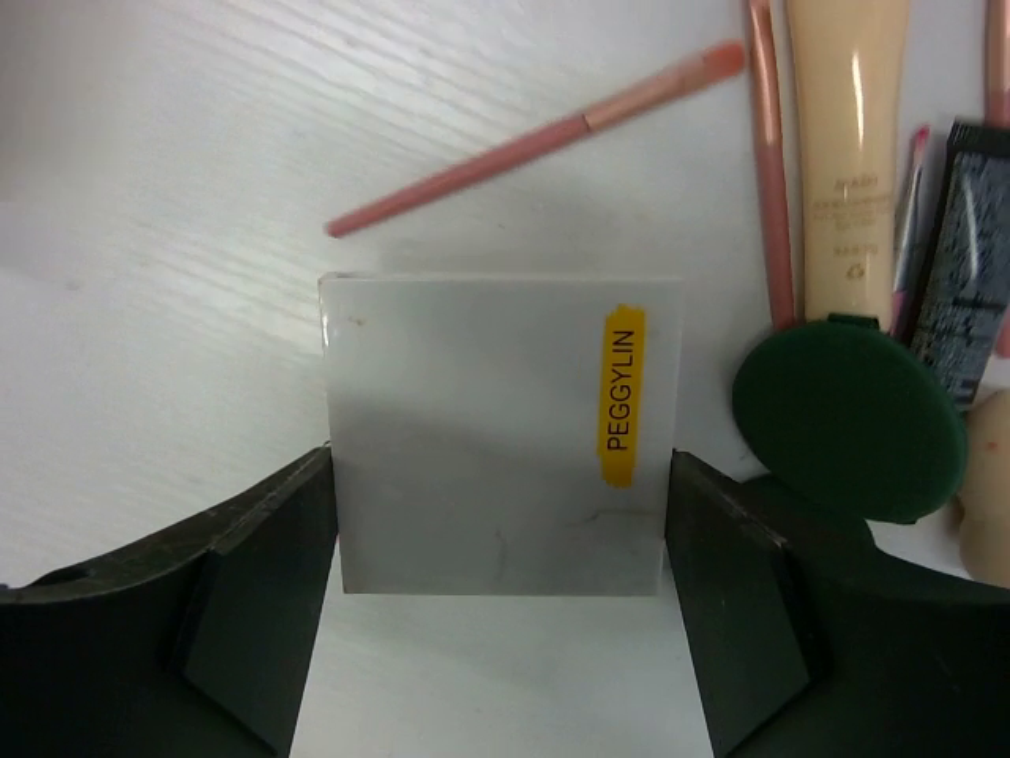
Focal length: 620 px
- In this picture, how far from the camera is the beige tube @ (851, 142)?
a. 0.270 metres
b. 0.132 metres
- b
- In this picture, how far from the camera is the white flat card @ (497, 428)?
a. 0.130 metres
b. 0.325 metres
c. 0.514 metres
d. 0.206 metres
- a
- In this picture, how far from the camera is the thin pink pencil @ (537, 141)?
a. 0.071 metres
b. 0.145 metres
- b
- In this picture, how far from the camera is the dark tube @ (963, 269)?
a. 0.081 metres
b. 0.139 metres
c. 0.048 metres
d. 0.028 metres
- b
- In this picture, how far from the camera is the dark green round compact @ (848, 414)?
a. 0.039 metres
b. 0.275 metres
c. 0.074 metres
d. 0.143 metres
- d
